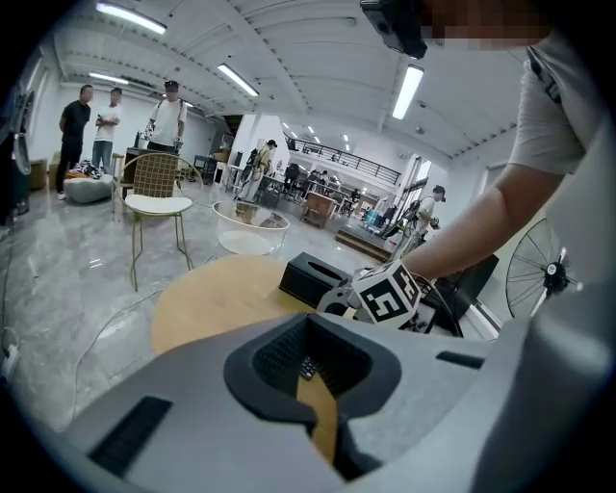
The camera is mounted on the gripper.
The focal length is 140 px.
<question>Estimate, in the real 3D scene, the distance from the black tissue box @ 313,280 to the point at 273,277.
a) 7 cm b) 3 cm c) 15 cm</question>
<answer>c)</answer>
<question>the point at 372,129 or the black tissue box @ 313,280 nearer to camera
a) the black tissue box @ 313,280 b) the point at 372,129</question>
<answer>a)</answer>
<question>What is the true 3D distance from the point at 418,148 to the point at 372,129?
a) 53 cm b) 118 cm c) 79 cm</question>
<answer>b)</answer>
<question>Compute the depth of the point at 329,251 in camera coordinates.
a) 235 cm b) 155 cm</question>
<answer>a)</answer>
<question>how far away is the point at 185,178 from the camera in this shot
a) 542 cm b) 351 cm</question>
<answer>b)</answer>
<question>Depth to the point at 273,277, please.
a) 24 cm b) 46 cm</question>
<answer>b)</answer>
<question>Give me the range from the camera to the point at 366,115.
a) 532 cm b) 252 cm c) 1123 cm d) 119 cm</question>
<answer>b)</answer>
